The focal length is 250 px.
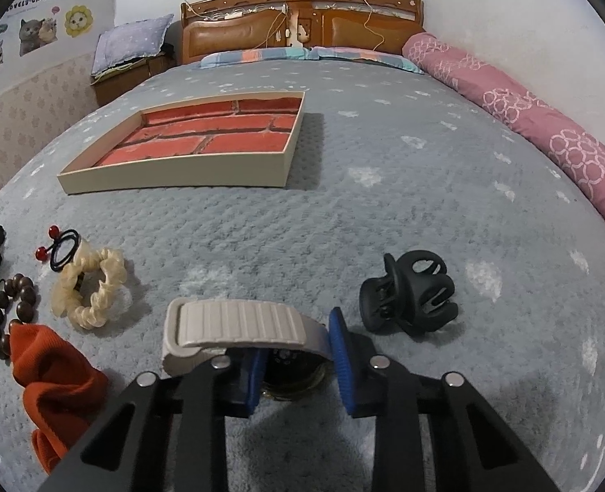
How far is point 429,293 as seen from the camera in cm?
11.4

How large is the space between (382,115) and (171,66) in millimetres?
1883

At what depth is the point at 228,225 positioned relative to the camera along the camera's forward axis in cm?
18.8

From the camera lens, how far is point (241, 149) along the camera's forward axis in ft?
0.89

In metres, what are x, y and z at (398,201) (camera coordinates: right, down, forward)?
(0.085, -0.040, 0.210)

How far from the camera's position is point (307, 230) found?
0.606ft

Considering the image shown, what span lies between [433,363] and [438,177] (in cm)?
20.3

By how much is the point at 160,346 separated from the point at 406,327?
139 millimetres

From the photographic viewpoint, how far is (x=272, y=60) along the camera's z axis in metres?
1.07

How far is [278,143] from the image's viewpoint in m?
0.28

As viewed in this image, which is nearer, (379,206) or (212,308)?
(212,308)

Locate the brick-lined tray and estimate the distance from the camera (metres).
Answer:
(175, 181), 0.219 metres

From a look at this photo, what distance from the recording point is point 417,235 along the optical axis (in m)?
0.18

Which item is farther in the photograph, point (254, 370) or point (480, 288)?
point (480, 288)

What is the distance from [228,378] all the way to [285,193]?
170 millimetres

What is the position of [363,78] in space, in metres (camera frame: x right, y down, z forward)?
(0.206, -0.559, 0.695)

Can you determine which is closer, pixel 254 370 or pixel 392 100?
pixel 254 370

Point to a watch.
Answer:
(290, 369)

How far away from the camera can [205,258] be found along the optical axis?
0.545ft
